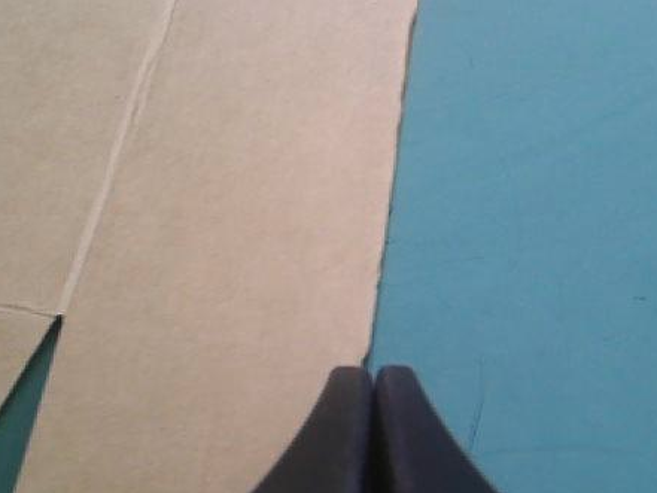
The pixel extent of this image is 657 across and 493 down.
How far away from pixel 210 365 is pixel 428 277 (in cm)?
7.4

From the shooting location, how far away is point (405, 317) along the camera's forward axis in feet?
0.764

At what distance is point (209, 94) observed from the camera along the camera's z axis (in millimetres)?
262

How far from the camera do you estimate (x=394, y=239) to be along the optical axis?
0.799ft

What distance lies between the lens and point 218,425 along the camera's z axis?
0.215m

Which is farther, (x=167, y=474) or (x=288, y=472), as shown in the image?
(x=167, y=474)

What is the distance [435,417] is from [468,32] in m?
0.209

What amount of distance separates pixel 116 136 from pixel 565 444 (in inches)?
6.93

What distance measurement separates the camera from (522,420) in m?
0.219

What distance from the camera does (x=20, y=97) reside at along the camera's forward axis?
263mm

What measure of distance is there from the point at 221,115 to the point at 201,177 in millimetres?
25

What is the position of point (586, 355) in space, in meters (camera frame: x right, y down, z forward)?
(0.079, 0.034, 0.225)

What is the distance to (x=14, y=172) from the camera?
0.250m

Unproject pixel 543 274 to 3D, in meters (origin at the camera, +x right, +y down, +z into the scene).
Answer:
(0.069, 0.009, 0.236)

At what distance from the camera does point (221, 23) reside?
10.84 inches

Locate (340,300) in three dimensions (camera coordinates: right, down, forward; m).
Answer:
(0.004, 0.017, 0.231)

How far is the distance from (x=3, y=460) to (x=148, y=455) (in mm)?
40

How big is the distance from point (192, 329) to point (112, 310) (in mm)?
26

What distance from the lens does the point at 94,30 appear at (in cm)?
27.5

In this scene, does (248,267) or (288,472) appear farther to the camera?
(248,267)

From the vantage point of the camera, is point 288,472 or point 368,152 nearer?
point 288,472
